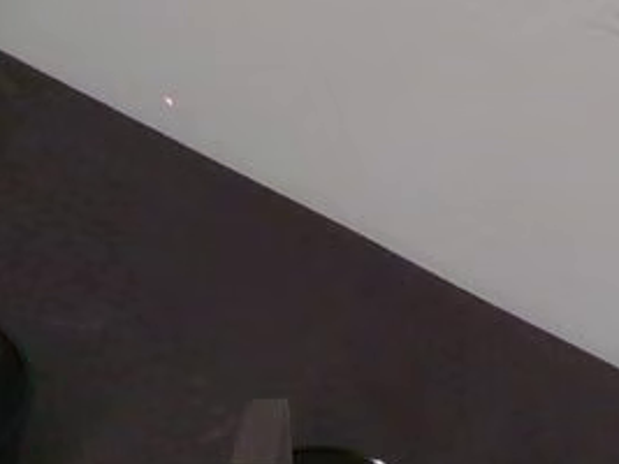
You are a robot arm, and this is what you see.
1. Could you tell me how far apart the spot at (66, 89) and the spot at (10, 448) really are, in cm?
Straight line: 28.1 centimeters.
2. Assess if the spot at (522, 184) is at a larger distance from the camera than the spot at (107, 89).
no
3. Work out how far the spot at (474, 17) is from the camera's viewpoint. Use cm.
That's 39.0 centimeters.
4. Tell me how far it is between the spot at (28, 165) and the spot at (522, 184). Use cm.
~21.9 centimeters
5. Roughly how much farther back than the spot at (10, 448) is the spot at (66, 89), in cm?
About 24.7 centimeters further away.
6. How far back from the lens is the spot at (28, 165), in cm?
Its depth is about 41.8 centimeters.
